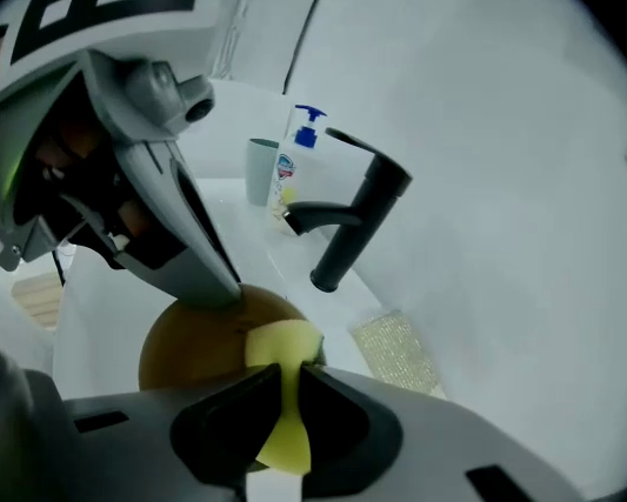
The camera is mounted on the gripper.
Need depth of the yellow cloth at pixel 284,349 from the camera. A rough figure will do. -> Approximately 4 inches
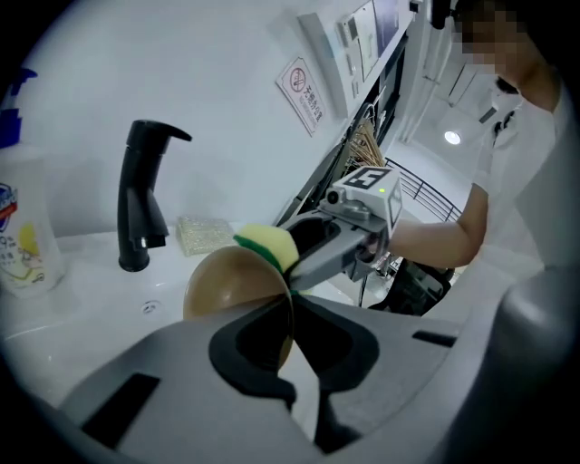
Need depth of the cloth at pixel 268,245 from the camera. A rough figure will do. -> Approximately 4 inches
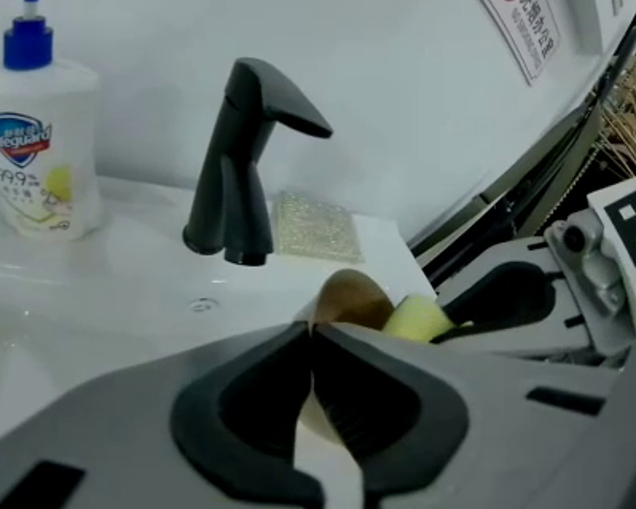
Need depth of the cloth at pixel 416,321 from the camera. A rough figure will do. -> Approximately 6 inches
